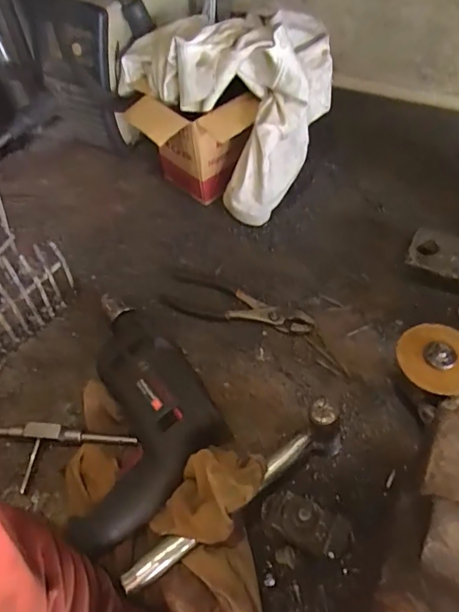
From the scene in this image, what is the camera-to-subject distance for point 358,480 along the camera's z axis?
18.74 inches

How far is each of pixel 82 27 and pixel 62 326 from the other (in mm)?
396

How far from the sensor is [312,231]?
67.5cm

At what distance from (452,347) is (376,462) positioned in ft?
0.46

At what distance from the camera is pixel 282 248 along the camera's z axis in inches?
26.31

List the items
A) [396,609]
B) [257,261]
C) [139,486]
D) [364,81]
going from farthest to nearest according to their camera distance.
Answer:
[364,81] > [257,261] > [139,486] > [396,609]

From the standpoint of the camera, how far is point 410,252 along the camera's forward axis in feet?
2.00

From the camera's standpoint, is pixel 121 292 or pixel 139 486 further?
pixel 121 292

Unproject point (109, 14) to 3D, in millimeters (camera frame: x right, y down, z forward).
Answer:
(-151, -367, 593)

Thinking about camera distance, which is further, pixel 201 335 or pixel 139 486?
pixel 201 335

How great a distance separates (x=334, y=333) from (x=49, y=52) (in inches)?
21.89

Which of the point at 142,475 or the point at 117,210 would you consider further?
the point at 117,210

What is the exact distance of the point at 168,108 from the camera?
0.63 m

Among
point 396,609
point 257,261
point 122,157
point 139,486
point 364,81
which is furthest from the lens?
point 364,81

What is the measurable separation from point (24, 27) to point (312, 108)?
0.67m

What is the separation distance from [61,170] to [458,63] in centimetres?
67.6

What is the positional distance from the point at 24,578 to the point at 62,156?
60.7 cm

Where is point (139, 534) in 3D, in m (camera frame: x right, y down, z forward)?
(-0.083, 0.213, 0.438)

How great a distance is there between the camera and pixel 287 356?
568mm

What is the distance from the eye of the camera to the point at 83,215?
0.70 metres

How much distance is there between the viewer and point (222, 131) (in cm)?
63.4

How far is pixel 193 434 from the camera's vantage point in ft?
1.42

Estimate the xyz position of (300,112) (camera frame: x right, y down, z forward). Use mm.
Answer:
(89, -243, 591)
